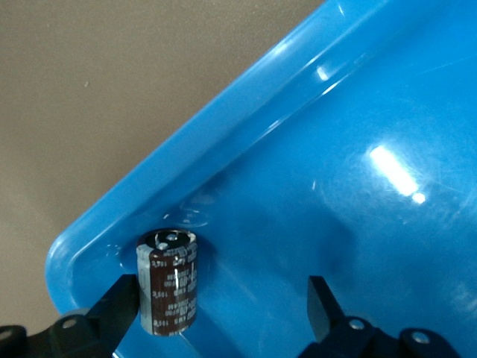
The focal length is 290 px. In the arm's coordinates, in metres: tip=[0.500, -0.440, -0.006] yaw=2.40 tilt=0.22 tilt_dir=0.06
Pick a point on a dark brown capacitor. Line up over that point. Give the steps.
Dark brown capacitor: at (170, 288)
Spot straight below the gripper: (222, 291)
Gap right in the picture ≈ -0.018 m
Gap up in the picture ≈ 0.018 m
Picture right, in the arm's axes = (cos(yaw), sin(yaw)) = (cos(2.40), sin(2.40)) = (-0.737, 0.675)
Picture up, in the arm's axes = (-sin(yaw), cos(yaw)) = (-0.675, -0.737)
Move = gap right × picture right + gap up × picture up = -0.018 × (-0.737, 0.675) + 0.018 × (-0.675, -0.737) = (0.001, -0.025) m
Target = tip + move = (0.500, -0.440) + (0.001, -0.025) = (0.501, -0.465) m
Distance to move = √(0.001² + (-0.025)²) = 0.025 m
Lined up already (within 0.02 m)? 0.025 ≥ 0.02, so no
